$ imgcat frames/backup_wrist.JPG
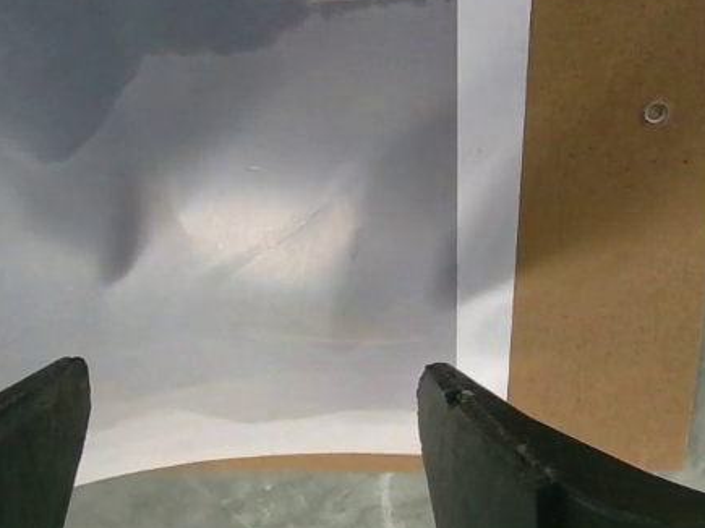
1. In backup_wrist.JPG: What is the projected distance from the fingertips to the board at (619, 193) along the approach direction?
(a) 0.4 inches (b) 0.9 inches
b
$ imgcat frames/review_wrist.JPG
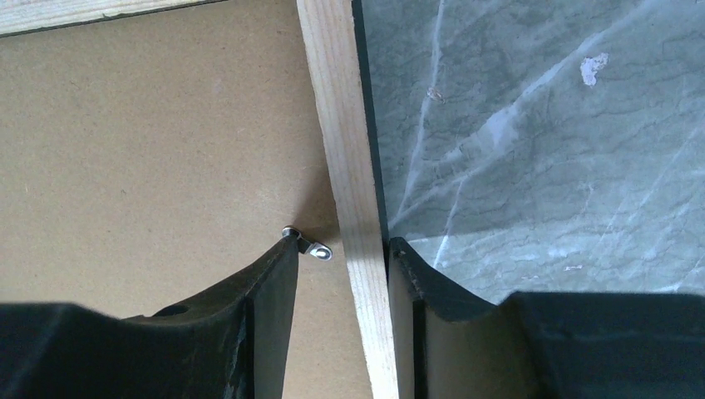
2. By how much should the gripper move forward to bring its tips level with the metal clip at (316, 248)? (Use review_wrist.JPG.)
0.2 inches
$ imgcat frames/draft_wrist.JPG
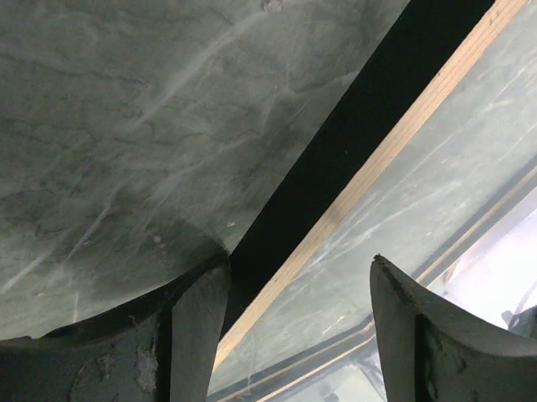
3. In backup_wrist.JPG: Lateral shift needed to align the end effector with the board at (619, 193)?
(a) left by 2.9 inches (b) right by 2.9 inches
b
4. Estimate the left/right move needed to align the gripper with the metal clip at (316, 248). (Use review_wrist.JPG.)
left by 0.5 inches
